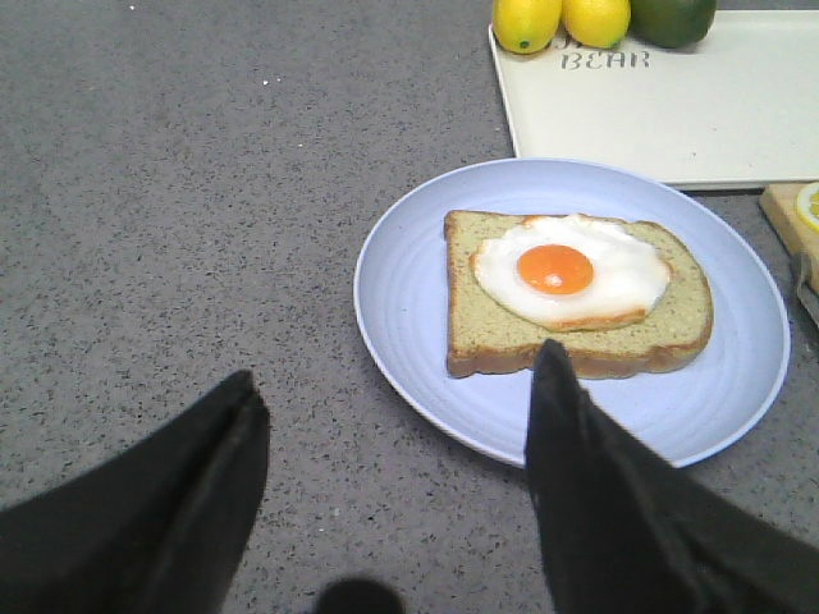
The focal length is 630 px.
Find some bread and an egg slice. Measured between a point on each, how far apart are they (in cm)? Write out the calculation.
Bread: at (490, 339), depth: about 32.7 cm
Egg slice: at (572, 271), depth: about 34.2 cm
Gap across the image: about 5.8 cm
Depth gap = 34.2 - 32.7 = 1.5 cm
Straight-line distance = sqrt(gap across the image^2 + depth gap^2) = sqrt(5.8^2 + 1.5^2) = 6.0 cm
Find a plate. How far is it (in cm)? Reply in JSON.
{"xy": [689, 412], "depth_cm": 31.6}
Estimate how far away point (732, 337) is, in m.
0.345
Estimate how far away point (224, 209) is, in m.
0.436
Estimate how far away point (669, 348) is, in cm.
32.4
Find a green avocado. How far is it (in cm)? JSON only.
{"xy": [672, 24], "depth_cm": 55.2}
